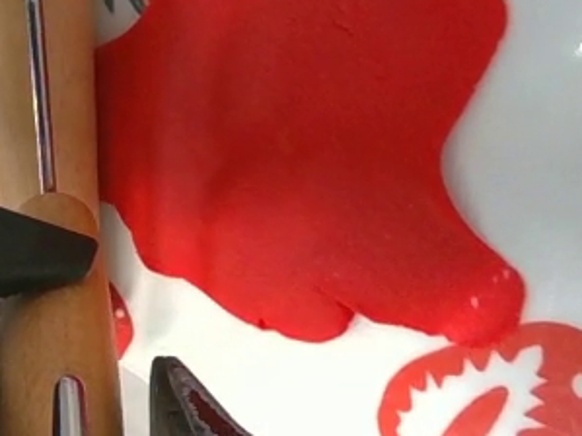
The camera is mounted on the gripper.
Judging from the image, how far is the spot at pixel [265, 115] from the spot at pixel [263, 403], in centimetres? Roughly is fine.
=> I'd say 8 centimetres.
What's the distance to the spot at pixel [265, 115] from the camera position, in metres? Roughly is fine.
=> Estimated at 0.19 metres.
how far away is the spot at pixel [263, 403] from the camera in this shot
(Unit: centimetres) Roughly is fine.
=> I'd estimate 22 centimetres.
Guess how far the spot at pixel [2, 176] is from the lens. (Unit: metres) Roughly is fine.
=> I'd estimate 0.18 metres.
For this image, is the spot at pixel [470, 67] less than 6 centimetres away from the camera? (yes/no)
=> No.
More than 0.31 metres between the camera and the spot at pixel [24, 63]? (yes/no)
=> No.
